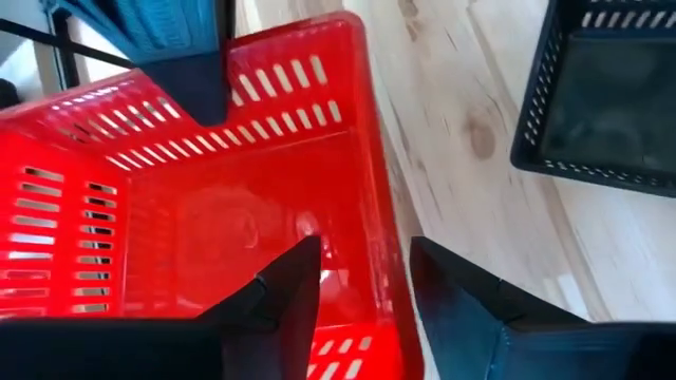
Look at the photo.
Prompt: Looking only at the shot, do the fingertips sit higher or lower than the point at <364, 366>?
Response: higher

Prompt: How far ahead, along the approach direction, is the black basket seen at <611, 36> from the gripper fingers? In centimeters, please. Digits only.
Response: 14.5

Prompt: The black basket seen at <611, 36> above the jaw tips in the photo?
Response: yes

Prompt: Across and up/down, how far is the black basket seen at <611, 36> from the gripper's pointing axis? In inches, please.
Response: right by 6.5 / up by 3.0

